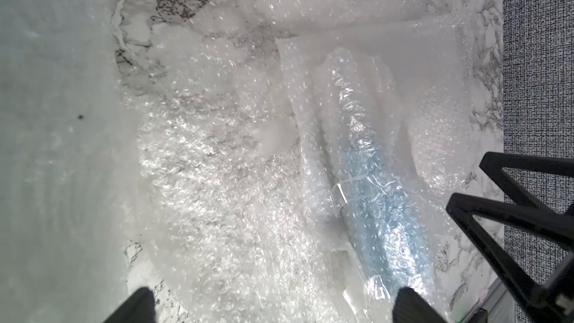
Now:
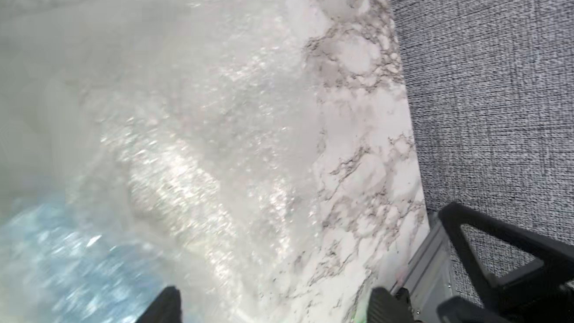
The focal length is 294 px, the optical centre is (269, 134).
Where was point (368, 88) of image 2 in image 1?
[481, 126]
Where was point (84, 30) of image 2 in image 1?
[359, 39]
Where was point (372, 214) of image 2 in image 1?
hidden
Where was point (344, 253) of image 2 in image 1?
[451, 256]
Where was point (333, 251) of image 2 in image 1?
[445, 250]
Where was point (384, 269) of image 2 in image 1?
[472, 285]
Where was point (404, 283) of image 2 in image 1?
[483, 304]
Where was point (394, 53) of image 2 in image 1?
[500, 102]
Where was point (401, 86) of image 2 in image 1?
[500, 131]
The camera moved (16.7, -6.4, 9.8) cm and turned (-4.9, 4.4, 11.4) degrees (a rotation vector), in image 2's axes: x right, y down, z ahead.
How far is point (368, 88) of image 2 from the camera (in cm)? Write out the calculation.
Same point in image 1: (481, 126)
Lens distortion: small
Corrected for the turn = (481, 126) rotated by (4.9, -4.4, -11.4) degrees = (443, 64)
Disparity in x = 443 - 368 = 75 px
Pixels from centre = 443 - 269 = 174 px
Depth = (focal length * move right - pixels from centre * move ahead) / disparity = (294 * 16.7 - 174 * 9.8) / 75 = (4909.8 - 1705.2) / 75 = 3204.6 / 75 = 42.7 cm
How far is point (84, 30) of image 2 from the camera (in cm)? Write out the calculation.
Same point in image 1: (359, 39)
Lens distortion: small
Corrected for the turn = (359, 39) rotated by (4.9, -4.4, -11.4) degrees = (314, -2)
Disparity in x = 314 - 84 = 230 px
Pixels from centre = 314 - 269 = 45 px
Depth = (focal length * move right - pixels from centre * move ahead) / disparity = (294 * 16.7 - 45 * 9.8) / 230 = (4909.8 - 441) / 230 = 4468.8 / 230 = 19.4 cm
